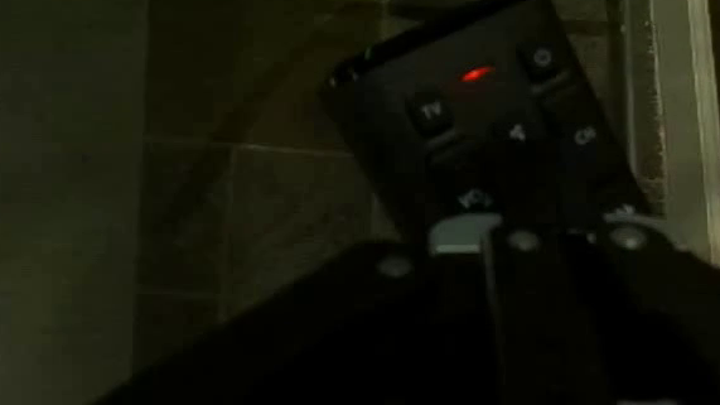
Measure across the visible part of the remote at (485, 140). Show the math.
True span: about 4.8 cm
Endpoints: (377, 194), (592, 87)
Apparent span = sqrt((592 - 377)^2 + (194 - 87)^2) = 240 px
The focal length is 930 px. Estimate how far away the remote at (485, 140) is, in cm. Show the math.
Depth = focal length * true span / apparent span = 930 * 4.8 / 240 = 18.6 cm
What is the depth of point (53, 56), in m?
0.201
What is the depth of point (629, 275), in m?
0.119
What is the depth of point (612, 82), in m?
1.055
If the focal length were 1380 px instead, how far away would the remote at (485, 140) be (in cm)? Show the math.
Depth = focal length * true span / apparent span = 1380 * 4.8 / 240 = 27.6 cm
